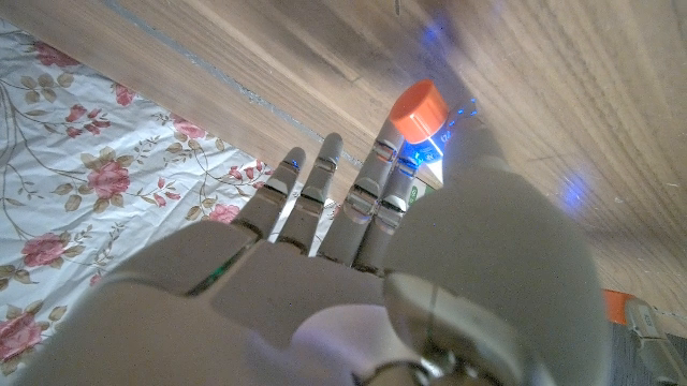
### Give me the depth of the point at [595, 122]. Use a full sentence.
From the lens, the point at [595, 122] is about 14.1 centimetres away.

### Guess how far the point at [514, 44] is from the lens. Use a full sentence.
The picture puts the point at [514, 44] at a depth of 11.9 centimetres.

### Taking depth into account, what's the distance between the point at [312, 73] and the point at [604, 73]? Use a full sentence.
From the point at [312, 73] to the point at [604, 73] it is 17.7 centimetres.

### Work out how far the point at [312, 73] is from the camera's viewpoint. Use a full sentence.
The picture puts the point at [312, 73] at a depth of 19.6 centimetres.

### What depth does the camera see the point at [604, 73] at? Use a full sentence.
The z-distance from the camera to the point at [604, 73] is 11.6 centimetres.

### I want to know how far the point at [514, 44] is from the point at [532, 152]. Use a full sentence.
A string stretched from the point at [514, 44] to the point at [532, 152] would measure 9.3 centimetres.

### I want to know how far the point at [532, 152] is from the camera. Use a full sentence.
The range from the camera to the point at [532, 152] is 18.2 centimetres.

